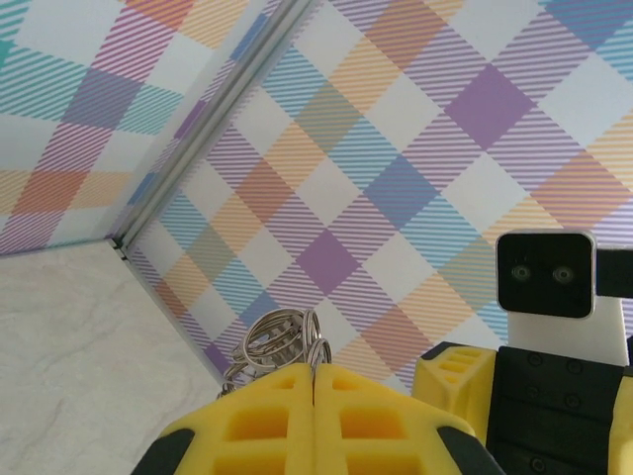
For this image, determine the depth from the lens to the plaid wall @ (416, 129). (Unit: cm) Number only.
60.2

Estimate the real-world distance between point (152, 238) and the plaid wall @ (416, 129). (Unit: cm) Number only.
58.2

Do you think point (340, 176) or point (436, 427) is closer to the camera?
point (436, 427)

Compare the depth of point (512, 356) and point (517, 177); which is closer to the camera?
point (512, 356)

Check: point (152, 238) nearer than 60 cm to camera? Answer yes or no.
No

